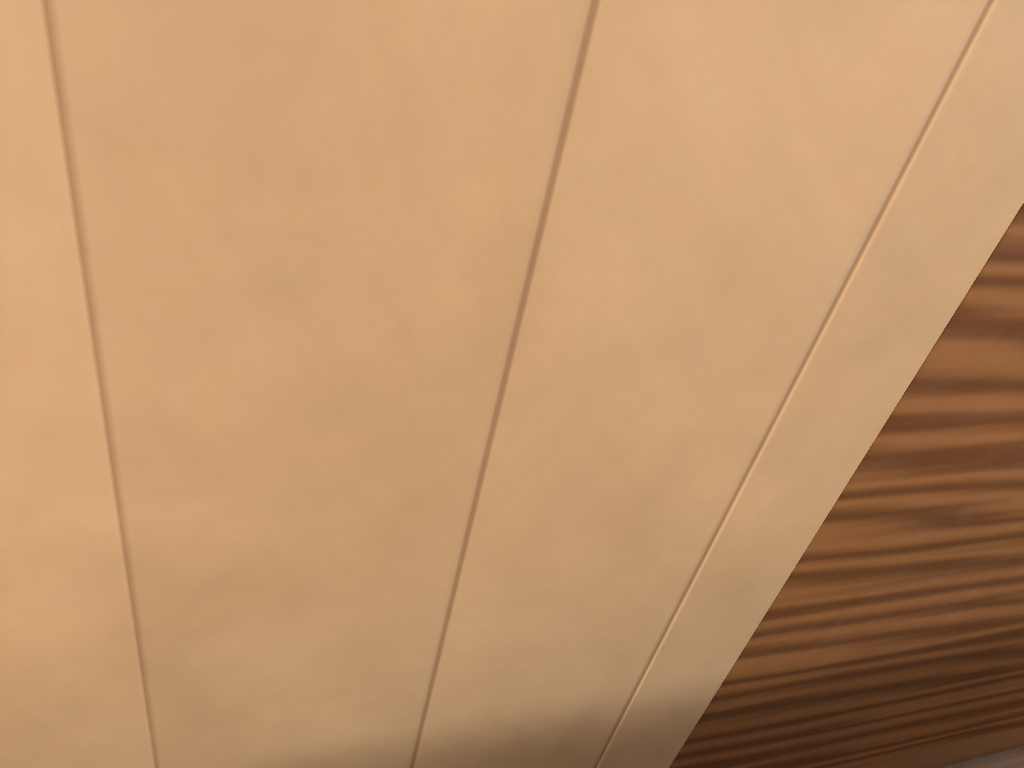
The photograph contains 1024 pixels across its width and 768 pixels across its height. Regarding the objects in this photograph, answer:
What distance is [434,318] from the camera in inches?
24.99

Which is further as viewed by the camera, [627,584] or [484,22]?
[627,584]

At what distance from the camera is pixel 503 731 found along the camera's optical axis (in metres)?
1.113

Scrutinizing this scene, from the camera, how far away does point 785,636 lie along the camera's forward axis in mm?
1175

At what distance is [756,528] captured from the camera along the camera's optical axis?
96.6 cm

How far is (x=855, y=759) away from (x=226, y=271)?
1579 mm

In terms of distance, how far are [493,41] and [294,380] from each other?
0.930 ft

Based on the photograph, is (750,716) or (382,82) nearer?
(382,82)

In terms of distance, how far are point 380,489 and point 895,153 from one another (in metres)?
0.504

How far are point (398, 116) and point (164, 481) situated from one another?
345mm

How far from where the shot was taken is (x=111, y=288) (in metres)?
0.543

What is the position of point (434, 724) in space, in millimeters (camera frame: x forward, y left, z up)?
(1046, 96, -422)

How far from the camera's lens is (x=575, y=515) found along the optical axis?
0.848 m

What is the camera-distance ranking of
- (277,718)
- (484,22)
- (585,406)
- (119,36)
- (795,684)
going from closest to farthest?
(119,36) < (484,22) < (585,406) < (277,718) < (795,684)

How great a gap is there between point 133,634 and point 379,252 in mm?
449

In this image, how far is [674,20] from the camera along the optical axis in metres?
0.536

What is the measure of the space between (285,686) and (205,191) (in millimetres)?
582

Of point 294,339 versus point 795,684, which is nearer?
point 294,339

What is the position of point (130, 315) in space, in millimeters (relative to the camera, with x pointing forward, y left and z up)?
(559, 253, 45)

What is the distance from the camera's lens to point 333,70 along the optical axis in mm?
494

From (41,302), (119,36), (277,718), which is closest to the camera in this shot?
(119,36)

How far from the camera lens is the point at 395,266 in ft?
1.951

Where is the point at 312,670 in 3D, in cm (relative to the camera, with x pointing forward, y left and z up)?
(89.2, 21.1, -30.3)
